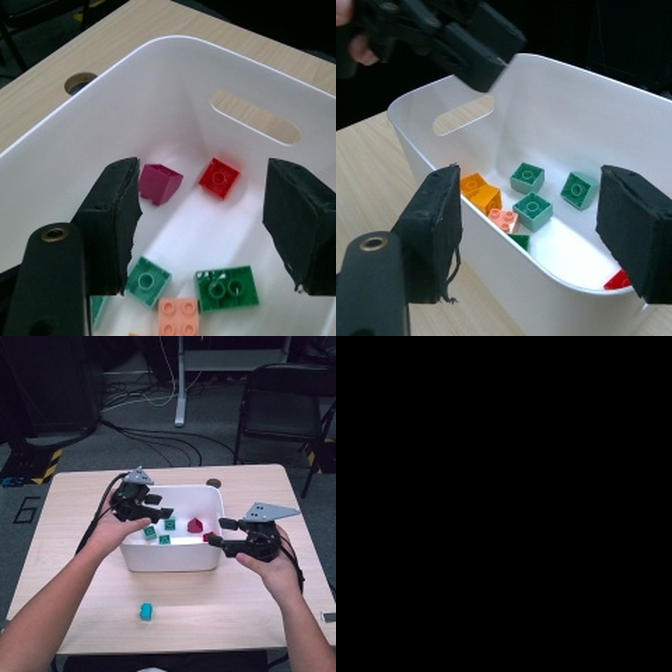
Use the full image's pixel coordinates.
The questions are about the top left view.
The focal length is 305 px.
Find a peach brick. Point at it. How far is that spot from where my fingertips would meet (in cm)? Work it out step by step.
Where the fingertips would meet: at (203, 188), depth ≈ 11.4 cm
Peach brick: at (178, 317), depth ≈ 23.8 cm
Ahead = object depth - fingertip depth = 23.8 - 11.4 = 12.4 cm
Right of the fingertips ≈ -0.9 cm
Down from the fingertips ≈ 11.0 cm
Total distance = √(ahead² + right² + down²) = √(12.4² + (-0.9)² + 11.0²) = 16.6 cm
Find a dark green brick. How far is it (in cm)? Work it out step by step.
Location: (226, 287)
Edges: (199, 292), (253, 284)
Apparent size = √((253 - 199)² + (292 - 284)²) = 55 px
True size ≈ 4.6 cm
Depth = focal length · true size / apparent size = 305 · 4.6 / 55 = 25.5 cm
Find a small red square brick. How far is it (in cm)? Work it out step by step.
Location: (219, 177)
Edges: (211, 191), (226, 165)
Apparent size = √((226 - 211)² + (191 - 165)²) = 30 px
True size ≈ 3.1 cm
Depth = focal length · true size / apparent size = 305 · 3.1 / 30 = 31.5 cm
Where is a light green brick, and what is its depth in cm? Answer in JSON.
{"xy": [148, 280], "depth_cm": 25.4}
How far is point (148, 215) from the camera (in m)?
0.307
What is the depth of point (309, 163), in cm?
24.8
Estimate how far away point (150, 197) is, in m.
0.305
